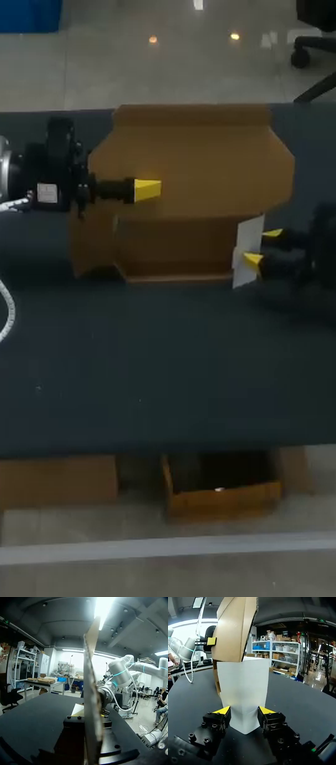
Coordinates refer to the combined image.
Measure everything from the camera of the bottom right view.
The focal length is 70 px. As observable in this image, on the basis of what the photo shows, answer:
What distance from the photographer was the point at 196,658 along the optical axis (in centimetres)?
116.5

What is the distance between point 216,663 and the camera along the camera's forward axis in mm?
226

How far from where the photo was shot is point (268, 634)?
8.927 ft

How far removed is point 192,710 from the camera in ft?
0.486

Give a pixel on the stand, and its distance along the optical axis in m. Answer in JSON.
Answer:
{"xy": [242, 691], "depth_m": 0.084}

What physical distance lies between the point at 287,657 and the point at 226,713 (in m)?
2.769

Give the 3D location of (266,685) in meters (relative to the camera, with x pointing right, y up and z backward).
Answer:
(0.022, -0.006, -0.111)

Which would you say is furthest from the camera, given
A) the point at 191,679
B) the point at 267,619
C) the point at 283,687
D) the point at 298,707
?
the point at 267,619

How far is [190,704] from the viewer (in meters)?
0.168

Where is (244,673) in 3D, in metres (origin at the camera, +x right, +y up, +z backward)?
(-0.008, 0.009, -0.079)

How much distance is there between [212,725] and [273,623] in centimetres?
393.2

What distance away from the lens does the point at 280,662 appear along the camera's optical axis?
2.863 m

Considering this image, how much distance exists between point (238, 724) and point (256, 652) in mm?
3806

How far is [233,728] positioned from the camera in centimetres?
12.5

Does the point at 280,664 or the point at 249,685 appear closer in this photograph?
the point at 249,685

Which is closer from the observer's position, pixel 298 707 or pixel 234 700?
pixel 234 700

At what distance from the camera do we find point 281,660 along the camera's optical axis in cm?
245.6

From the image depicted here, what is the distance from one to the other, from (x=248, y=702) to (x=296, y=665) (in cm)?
250.0
